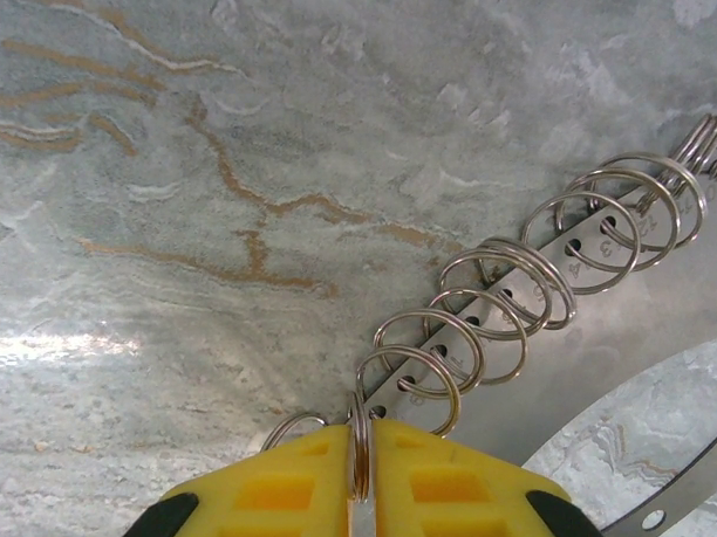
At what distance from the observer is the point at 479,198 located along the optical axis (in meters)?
0.095

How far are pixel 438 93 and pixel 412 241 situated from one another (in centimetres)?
2.9

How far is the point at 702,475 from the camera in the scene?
0.144m

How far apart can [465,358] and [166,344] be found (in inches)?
2.55

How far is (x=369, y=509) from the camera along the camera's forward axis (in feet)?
0.381

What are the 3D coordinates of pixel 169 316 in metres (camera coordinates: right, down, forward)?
(-0.037, 0.009, 0.088)

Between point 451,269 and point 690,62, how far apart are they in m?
0.067

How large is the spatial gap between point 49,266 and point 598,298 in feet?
0.385

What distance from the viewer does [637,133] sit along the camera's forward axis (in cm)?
9.9

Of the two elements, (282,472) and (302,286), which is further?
(302,286)

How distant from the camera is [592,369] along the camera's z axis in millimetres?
118

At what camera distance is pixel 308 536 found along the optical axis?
0.055m

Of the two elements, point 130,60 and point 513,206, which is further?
point 513,206

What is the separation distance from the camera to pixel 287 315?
94 millimetres

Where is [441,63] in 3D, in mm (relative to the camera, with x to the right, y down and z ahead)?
(15, -38, 85)

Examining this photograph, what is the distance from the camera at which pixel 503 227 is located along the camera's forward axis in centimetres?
9.9
